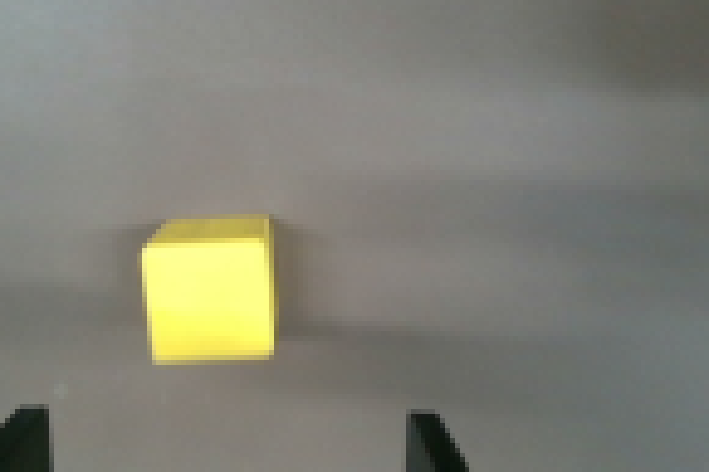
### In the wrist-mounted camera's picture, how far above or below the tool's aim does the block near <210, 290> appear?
18 mm up.

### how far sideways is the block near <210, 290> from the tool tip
13 mm to the left.

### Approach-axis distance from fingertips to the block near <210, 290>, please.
77 mm.

